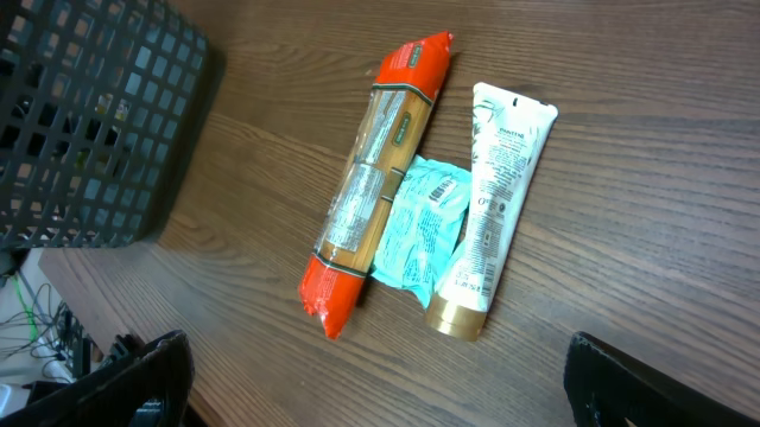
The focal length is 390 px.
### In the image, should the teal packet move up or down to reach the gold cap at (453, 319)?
down

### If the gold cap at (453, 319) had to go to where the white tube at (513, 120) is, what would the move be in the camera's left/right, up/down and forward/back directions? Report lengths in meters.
right 0.052, up 0.159, forward 0.012

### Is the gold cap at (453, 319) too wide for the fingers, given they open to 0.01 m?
yep

